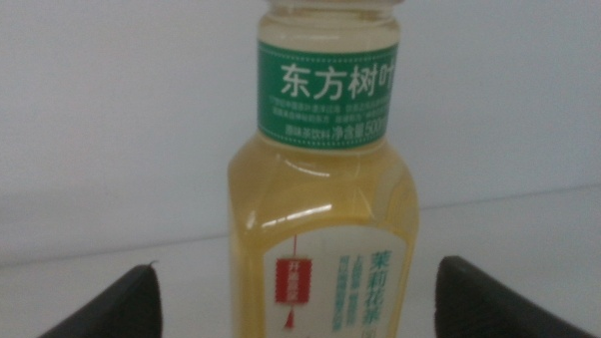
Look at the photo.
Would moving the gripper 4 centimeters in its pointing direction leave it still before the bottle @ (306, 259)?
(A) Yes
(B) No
(B) No
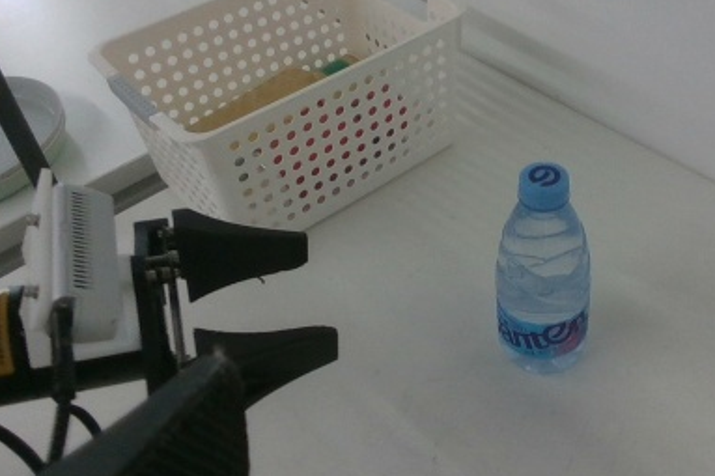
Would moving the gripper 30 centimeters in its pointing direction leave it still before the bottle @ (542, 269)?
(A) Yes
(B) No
(A) Yes
